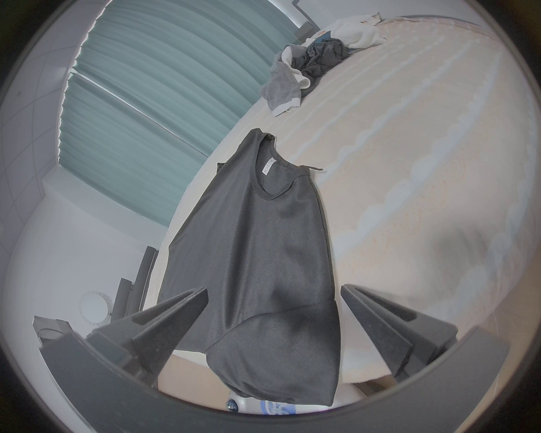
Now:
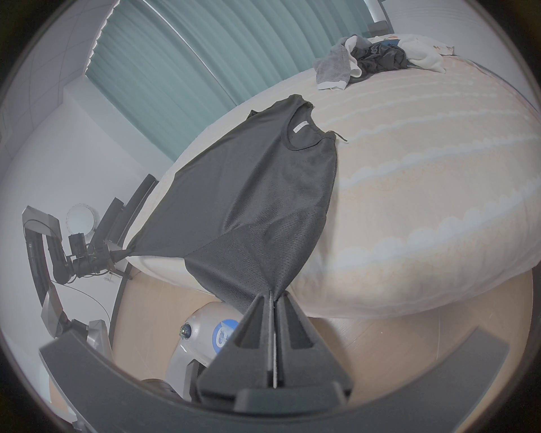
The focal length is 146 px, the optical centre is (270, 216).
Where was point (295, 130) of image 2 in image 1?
[264, 172]
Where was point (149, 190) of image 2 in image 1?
[152, 263]
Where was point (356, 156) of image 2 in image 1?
[351, 191]
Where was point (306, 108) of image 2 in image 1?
[269, 142]
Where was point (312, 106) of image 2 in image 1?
[273, 138]
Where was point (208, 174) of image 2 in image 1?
[196, 248]
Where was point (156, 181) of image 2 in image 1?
[157, 252]
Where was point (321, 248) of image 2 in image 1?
[348, 344]
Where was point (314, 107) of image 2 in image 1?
[276, 137]
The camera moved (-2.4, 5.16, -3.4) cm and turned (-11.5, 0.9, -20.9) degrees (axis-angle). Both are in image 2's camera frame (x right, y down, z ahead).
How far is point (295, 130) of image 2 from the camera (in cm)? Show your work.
In image 1: (264, 172)
Lens distortion: too large to triangulate
Depth by eye ≈ 24.8 cm
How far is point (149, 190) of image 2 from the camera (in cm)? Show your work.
In image 1: (152, 263)
Lens distortion: too large to triangulate
Depth by eye ≈ 188.3 cm
